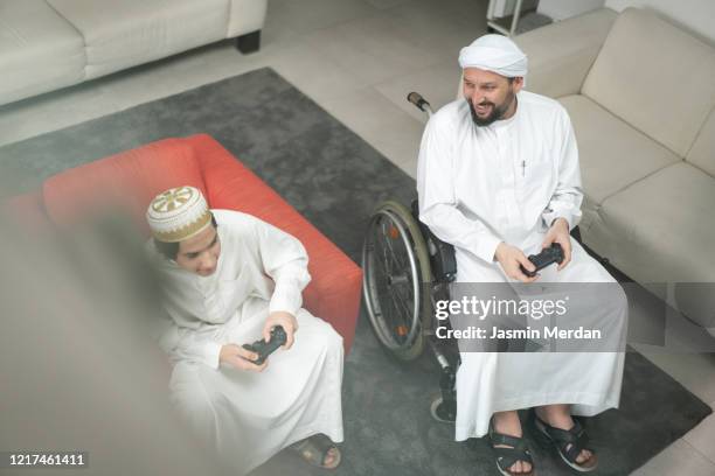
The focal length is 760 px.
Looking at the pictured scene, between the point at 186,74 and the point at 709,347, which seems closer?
the point at 709,347

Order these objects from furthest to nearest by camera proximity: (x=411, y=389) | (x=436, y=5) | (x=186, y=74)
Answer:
1. (x=436, y=5)
2. (x=186, y=74)
3. (x=411, y=389)

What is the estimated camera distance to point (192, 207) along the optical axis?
120 cm

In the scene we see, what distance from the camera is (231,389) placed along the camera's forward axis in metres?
1.53

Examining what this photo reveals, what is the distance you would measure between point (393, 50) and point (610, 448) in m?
2.09

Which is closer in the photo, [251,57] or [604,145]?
[604,145]

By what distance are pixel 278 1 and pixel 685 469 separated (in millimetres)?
2752

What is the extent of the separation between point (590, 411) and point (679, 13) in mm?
1516

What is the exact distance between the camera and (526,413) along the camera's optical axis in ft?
6.77

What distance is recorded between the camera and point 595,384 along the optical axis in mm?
1880

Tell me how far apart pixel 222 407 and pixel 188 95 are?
2.17m

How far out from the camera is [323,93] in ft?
10.4

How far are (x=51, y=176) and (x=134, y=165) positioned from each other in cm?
37

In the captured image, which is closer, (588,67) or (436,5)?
(588,67)

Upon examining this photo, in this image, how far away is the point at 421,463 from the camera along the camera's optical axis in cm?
192

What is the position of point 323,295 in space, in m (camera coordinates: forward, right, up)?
(1.80, -0.08, -0.14)

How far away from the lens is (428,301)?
1800mm

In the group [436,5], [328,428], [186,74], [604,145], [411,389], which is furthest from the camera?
[436,5]

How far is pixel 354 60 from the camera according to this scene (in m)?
3.39

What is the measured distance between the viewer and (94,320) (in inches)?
8.6

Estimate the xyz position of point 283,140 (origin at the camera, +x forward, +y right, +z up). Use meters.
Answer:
(2.88, -0.28, 0.37)

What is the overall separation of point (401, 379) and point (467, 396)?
1.22 feet

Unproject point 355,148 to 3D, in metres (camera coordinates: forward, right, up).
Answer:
(2.89, -0.01, 0.34)
